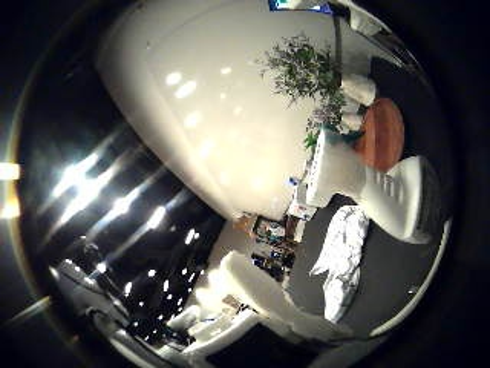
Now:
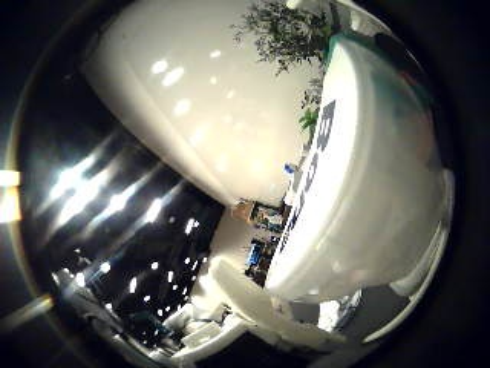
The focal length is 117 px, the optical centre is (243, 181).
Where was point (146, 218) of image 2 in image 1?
[149, 224]
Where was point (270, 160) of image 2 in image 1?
[273, 173]
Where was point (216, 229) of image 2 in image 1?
[215, 242]
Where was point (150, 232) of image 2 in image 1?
[151, 239]
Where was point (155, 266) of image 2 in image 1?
[152, 273]
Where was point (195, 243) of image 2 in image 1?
[193, 254]
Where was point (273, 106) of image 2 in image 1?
[278, 126]
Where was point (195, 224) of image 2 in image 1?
[195, 235]
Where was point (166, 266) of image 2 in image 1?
[163, 273]
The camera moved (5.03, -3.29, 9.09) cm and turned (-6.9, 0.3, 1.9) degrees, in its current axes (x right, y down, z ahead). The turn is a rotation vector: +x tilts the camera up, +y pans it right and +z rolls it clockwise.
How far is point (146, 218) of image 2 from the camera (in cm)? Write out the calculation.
Same point in image 1: (149, 224)
Lens distortion: too large to triangulate
Depth by eye: about 224.6 cm
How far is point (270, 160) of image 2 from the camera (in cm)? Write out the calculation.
Same point in image 1: (273, 173)
Lens distortion: small
With the camera's turn undone = (273, 173) rotated by (6.9, -0.3, -1.9) degrees = (272, 158)
Shift in x = 272 - 270 = 2 px, too small to triangulate
Depth by eye: about 112.2 cm
